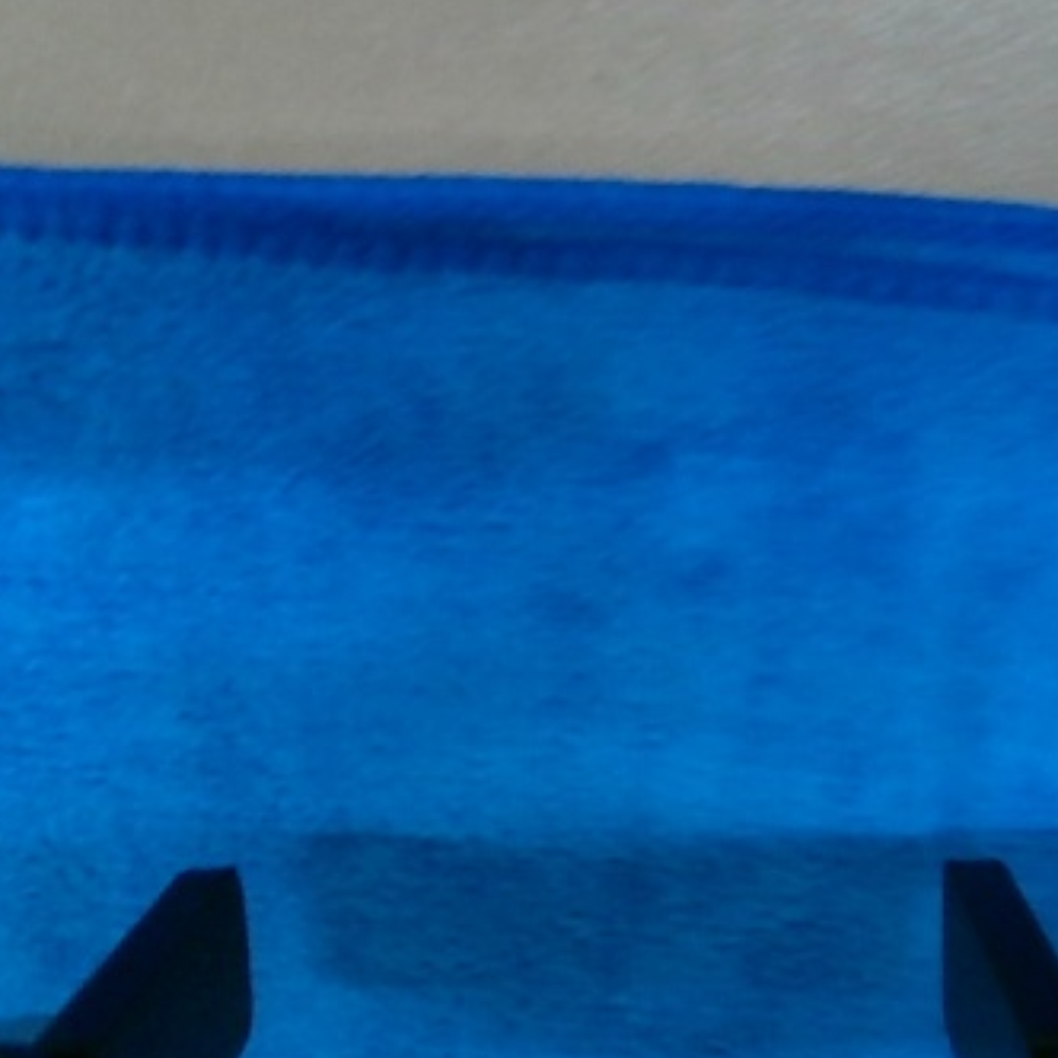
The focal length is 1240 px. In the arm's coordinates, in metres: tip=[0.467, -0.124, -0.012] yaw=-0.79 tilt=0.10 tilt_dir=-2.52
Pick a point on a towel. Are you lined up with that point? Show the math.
Towel: pixel (581, 581)
Where the gripper would land: (596, 893)
Gap right in the image ≈ 0.001 m
Gap up in the image ≈ 0.047 m
Image right, in the arm's axes = (cos(yaw), sin(yaw)) = (cos(-0.79), sin(-0.79)) = (0.704, -0.710)
Image up, in the arm's axes = (-sin(yaw), cos(yaw)) = (0.710, 0.704)
Move = gap right · image right + gap up · image up = 0.001 · (0.704, -0.710) + 0.047 · (0.710, 0.704) = (0.034, 0.032) m
New position = tip + move = (0.467, -0.124) + (0.034, 0.032) = (0.501, -0.092) m
Distance to move = √(0.034² + 0.032²) = 0.047 m
Lined up (within 0.02 m)? 0.047 ≥ 0.02, so no
